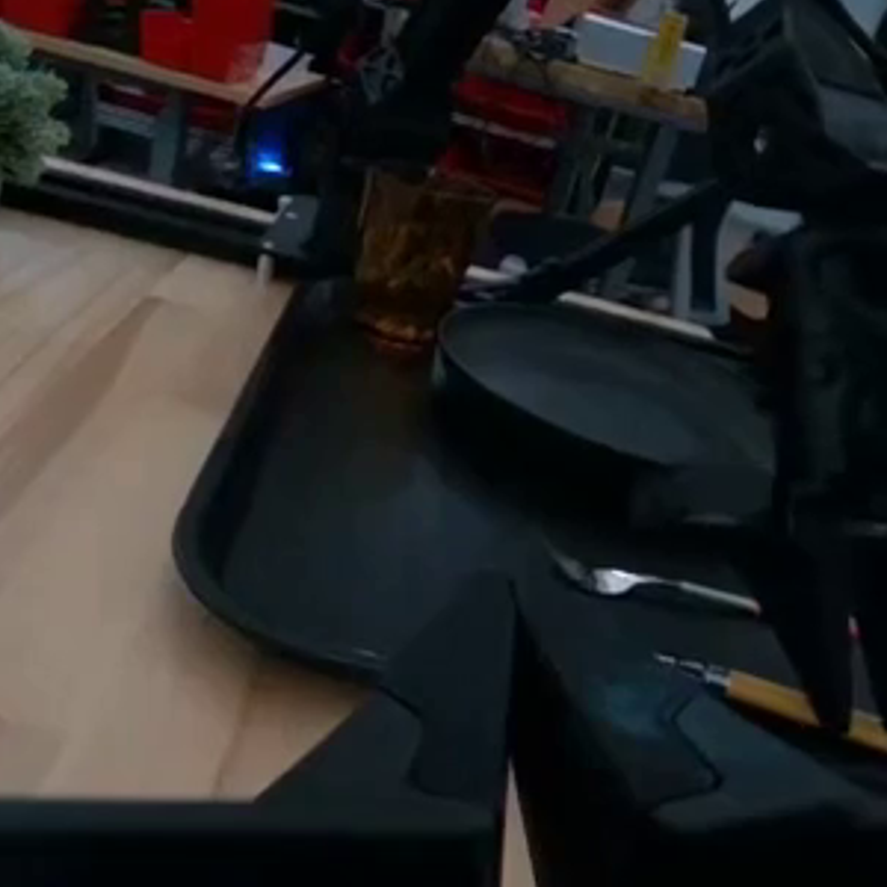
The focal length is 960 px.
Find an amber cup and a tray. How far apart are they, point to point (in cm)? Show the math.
Amber cup: at (427, 211), depth ≈ 64.7 cm
Tray: at (341, 524), depth ≈ 43.4 cm
Offset in the image plane ≈ 20.0 cm
Depth offset = 64.7 - 43.4 = 21.3 cm
Straight-line distance = √(offset in the image plane² + depth offset²) = √(20.0² + 21.3²) = 29.2 cm
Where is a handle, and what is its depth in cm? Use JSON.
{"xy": [755, 690], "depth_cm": 39.3}
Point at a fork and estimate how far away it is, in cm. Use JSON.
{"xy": [604, 580], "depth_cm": 44.7}
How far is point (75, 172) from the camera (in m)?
0.821
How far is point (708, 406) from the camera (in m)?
0.706
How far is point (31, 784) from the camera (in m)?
0.266
